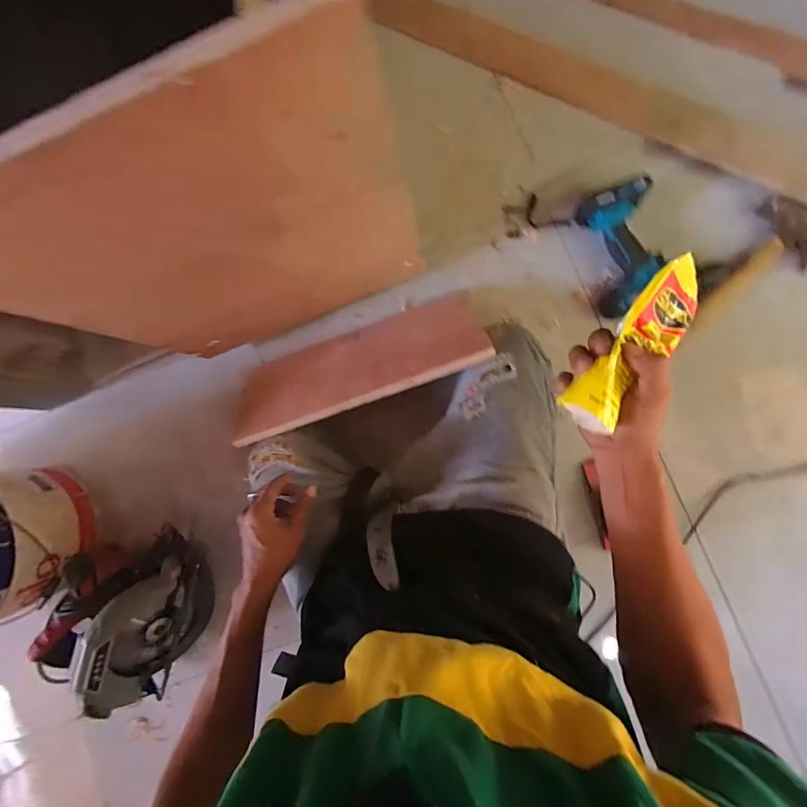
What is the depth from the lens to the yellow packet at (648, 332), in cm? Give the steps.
Opposite edges: (696, 274), (576, 423)
Physical size parallel to the image plane ≈ 16.6 cm
Size in pixels = √((696 − 576)² + (423 − 274)²) = 191 px
Focal length ≈ 420 px
Distance from the camera = focal length × physical size / size in pixels = 420 × 16.6 / 191 = 36.5 cm
